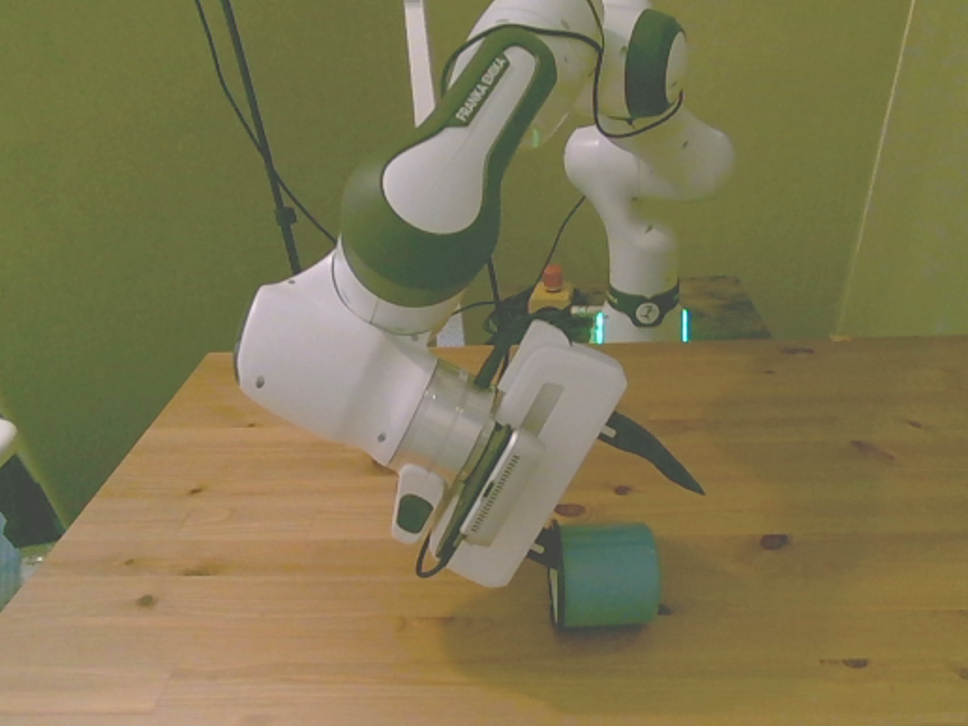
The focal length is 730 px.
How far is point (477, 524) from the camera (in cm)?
55.1
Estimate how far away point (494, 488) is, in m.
0.541
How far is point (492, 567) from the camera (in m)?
0.561
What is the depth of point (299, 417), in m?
0.493
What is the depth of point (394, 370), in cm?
49.5
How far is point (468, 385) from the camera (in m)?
0.512
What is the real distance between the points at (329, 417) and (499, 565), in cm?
17.5
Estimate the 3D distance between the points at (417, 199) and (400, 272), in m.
0.045
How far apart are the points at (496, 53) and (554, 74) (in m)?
0.110
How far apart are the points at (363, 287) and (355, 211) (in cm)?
5.8
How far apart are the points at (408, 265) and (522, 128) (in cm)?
23.5
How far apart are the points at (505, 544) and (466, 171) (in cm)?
27.1
